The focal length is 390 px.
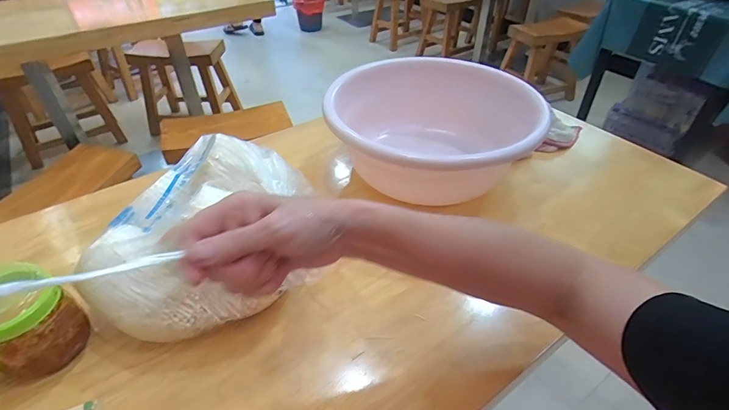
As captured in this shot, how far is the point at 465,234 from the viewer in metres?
0.330

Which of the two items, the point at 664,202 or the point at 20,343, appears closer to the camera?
the point at 20,343

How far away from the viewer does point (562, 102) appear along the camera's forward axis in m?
2.052

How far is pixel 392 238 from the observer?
319 millimetres

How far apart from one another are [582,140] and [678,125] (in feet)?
3.897

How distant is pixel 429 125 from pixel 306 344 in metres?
0.464

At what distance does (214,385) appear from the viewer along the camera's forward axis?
403mm

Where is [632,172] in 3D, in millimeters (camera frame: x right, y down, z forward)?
(460, -55, 672)

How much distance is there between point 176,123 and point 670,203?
1.396 meters

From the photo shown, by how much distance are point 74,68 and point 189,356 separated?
6.503ft

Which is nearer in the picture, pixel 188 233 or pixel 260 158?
pixel 188 233

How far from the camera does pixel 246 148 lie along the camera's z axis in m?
0.479

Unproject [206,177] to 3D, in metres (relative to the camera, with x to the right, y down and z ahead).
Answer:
(-0.183, -0.031, 0.454)

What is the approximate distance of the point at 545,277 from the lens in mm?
328

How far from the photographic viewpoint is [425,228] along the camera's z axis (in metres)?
0.325

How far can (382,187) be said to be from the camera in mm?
598

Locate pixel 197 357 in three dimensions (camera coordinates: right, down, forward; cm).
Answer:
(-18.2, 16.5, 42.6)

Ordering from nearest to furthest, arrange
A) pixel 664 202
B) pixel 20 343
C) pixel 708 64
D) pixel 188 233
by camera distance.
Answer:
pixel 188 233
pixel 20 343
pixel 664 202
pixel 708 64

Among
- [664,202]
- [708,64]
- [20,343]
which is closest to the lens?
[20,343]

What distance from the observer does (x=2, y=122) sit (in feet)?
6.742

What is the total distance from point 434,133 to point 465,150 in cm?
6.6

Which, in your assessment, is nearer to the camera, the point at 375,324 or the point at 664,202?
the point at 375,324

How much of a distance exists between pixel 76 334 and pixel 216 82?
194.9 centimetres
